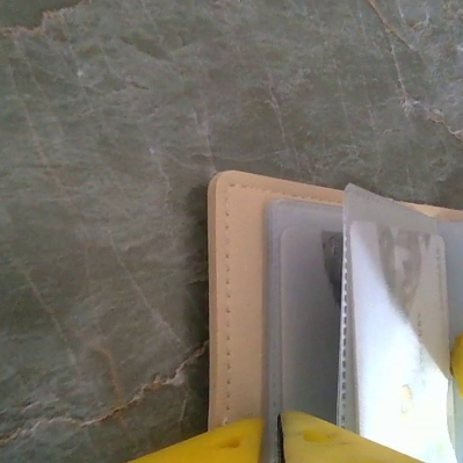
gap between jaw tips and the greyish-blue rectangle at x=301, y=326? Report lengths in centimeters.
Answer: 2.8cm
